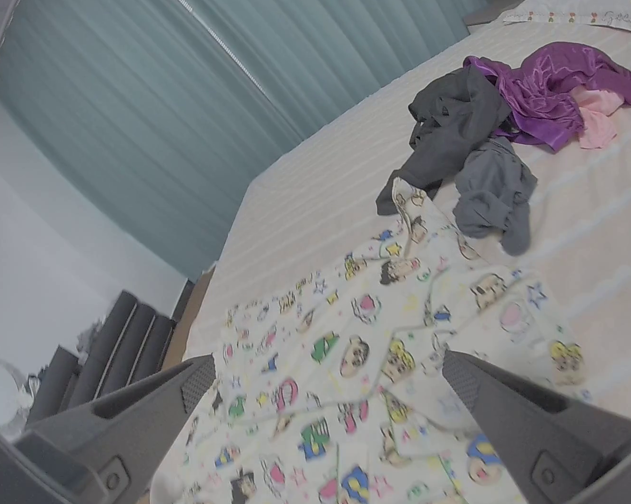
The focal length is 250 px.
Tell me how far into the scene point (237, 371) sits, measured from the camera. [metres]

About 0.43 metres

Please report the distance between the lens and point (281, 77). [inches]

About 47 inches

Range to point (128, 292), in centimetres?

About 171 centimetres

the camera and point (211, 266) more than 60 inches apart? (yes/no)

Yes

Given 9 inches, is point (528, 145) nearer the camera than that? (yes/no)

No

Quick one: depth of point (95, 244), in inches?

About 63 inches

